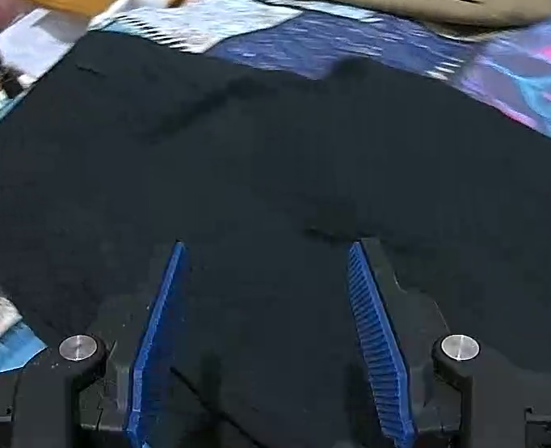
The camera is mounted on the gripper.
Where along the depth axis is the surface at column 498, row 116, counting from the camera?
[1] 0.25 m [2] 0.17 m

[1] 0.25 m

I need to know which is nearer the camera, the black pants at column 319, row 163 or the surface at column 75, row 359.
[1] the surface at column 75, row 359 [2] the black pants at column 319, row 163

[1] the surface at column 75, row 359

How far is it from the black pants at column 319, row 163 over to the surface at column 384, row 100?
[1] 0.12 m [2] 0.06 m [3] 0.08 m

[2] 0.06 m

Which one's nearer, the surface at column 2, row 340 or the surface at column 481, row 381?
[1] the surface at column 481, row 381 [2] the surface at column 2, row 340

[1] the surface at column 481, row 381

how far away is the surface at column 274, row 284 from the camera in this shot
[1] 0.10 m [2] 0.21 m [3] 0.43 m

[2] 0.21 m

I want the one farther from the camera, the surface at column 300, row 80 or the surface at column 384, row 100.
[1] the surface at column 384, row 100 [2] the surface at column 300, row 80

[2] the surface at column 300, row 80

